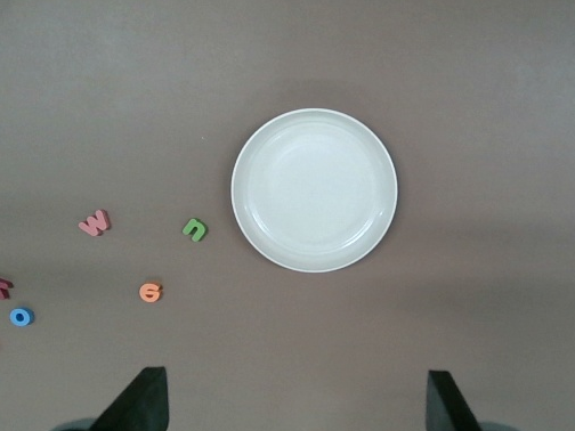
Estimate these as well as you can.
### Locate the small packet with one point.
not in frame

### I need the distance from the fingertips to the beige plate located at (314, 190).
15.6 in

